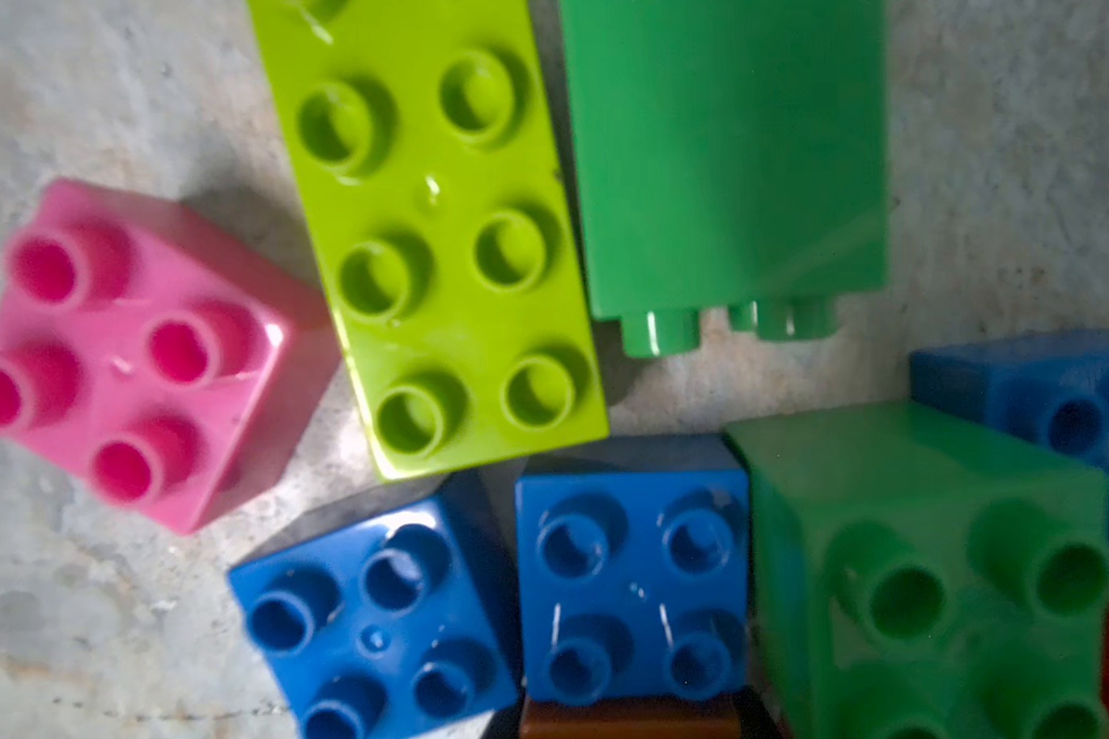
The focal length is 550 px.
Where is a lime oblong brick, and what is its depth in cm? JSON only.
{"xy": [391, 13], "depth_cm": 5.9}
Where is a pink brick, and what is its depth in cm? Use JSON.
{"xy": [154, 363], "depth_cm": 6.1}
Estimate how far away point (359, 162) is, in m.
0.057
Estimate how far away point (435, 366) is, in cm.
6.7
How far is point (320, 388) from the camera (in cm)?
8.3
